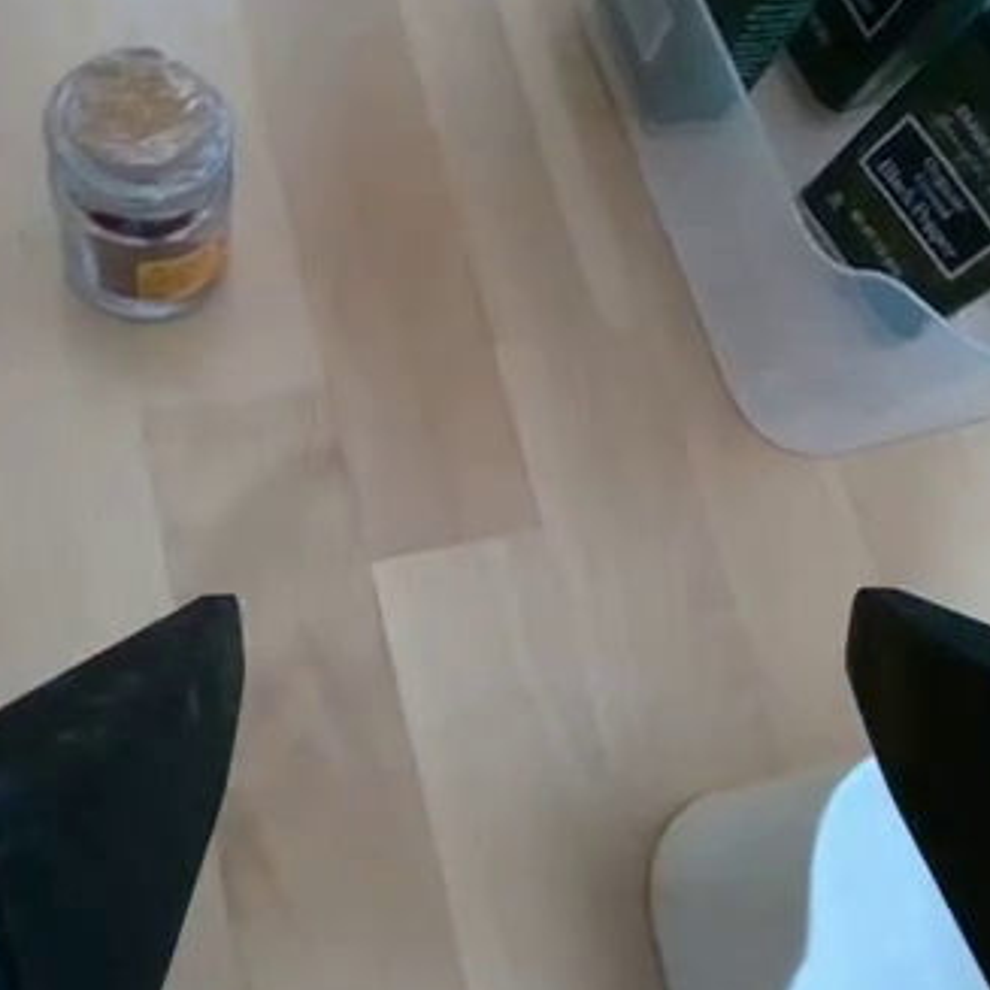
Query: How far should the jaws open to grab the tiny jar located at column 137, row 122? In mm, please. Roughly is fine.
Result: 37mm.
Query: Please tell me the depth of the tiny jar located at column 137, row 122 as seen from the camera. In mm, please. Roughly is fine.
Result: 202mm.
Query: What's the biggest dimension of the tiny jar located at column 137, row 122? In mm, please. Roughly is fine.
Result: 64mm.
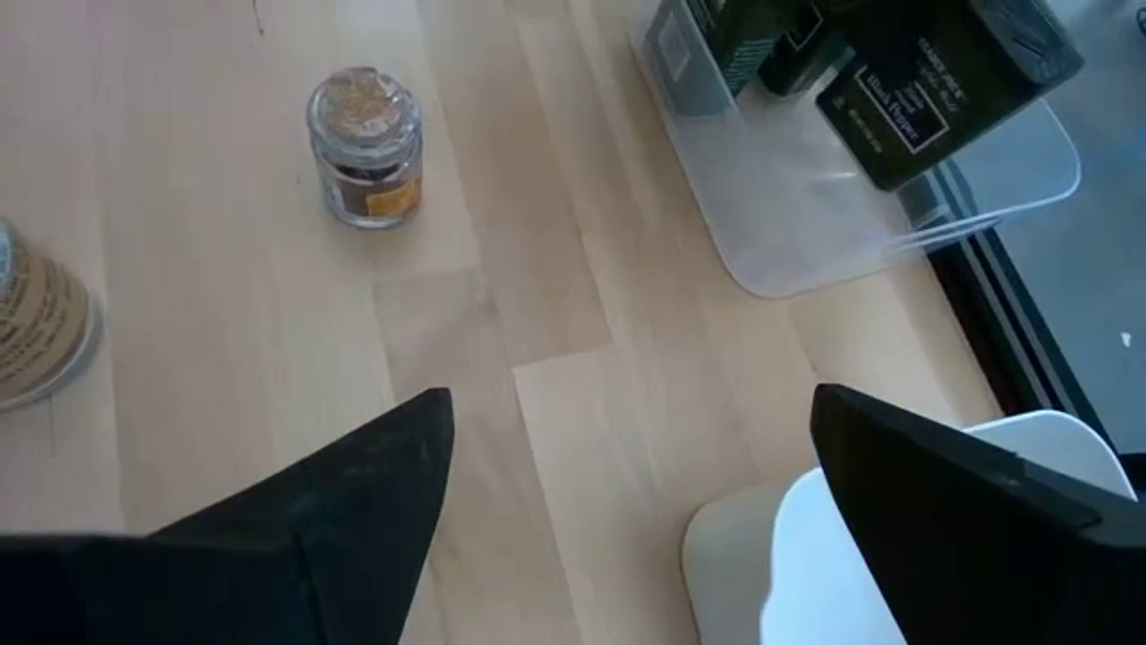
Query: How far should the jaws open to grab the small jar located at column 364, row 115? In mm, please. Roughly is fine.
Result: 38mm.
Query: Please tell me the depth of the small jar located at column 364, row 115 as seen from the camera. In mm, please. Roughly is fine.
Result: 199mm.
Query: What's the biggest dimension of the small jar located at column 364, row 115? In mm, please. Roughly is fine.
Result: 63mm.
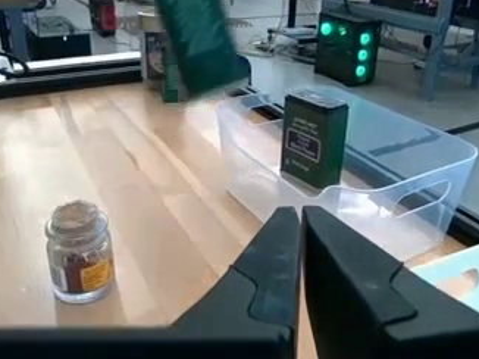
Query: Please tell me the depth of the small jar located at column 80, row 250 as seen from the camera. In mm, please. Roughly is fine.
Result: 299mm.
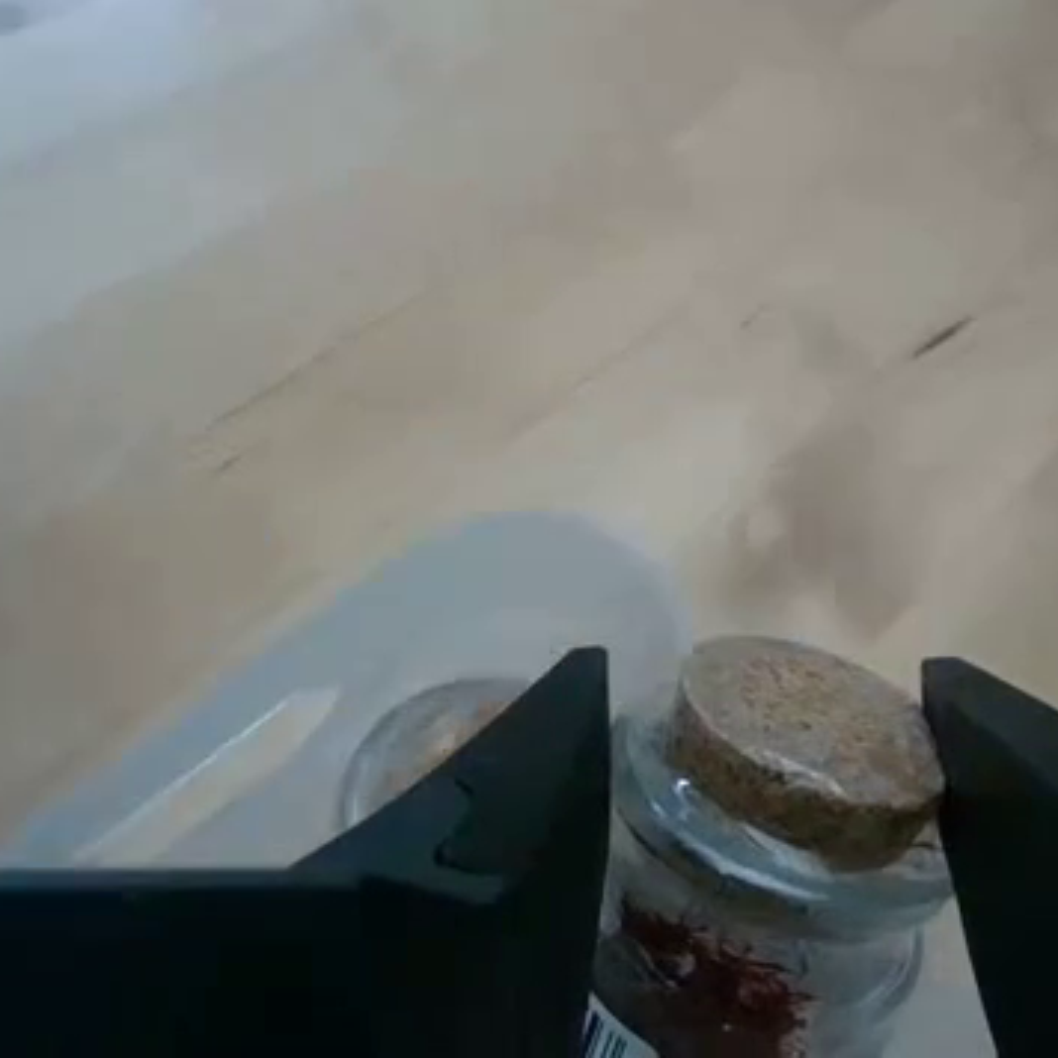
Query: Please tell me the depth of the small cork-topped spice jar as seen from the camera. In mm, please. Roughly is fine.
Result: 86mm.
